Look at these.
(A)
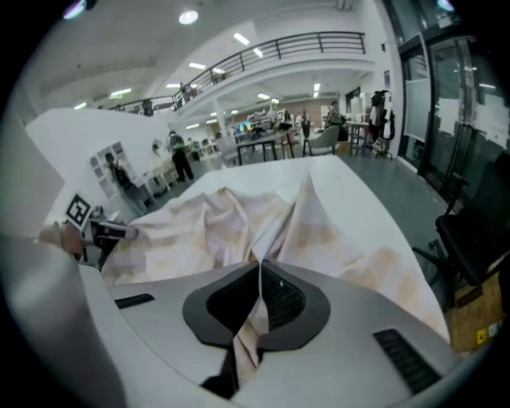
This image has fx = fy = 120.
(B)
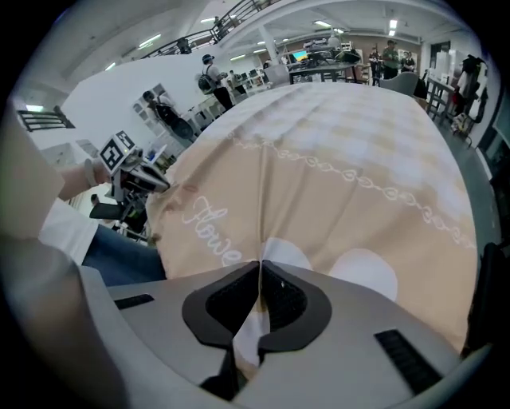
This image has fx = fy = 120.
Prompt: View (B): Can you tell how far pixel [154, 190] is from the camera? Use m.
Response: In camera coordinates, pixel [154, 190] has a depth of 0.23 m.

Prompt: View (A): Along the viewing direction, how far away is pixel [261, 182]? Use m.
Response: From the look of it, pixel [261, 182] is 0.42 m from the camera.

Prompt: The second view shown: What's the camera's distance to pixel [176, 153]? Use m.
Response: In camera coordinates, pixel [176, 153] has a depth of 2.80 m.

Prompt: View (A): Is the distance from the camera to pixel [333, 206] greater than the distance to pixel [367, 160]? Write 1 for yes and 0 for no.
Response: 0

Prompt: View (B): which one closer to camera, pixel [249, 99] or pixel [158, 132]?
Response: Weighing pixel [249, 99] against pixel [158, 132] for camera distance, the nearer is pixel [249, 99].

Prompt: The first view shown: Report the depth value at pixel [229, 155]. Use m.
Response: Measured from the camera, pixel [229, 155] is 2.69 m away.

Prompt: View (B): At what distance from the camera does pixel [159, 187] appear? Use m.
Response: Relative to the camera, pixel [159, 187] sits at a depth of 0.24 m.

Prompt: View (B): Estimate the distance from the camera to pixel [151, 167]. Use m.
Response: Seen from the camera, pixel [151, 167] lies at a depth of 0.25 m.

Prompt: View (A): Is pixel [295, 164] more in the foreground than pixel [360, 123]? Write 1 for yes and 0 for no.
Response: 1

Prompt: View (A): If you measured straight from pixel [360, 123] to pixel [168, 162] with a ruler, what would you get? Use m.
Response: The segment joining pixel [360, 123] and pixel [168, 162] has a length of 5.08 m.

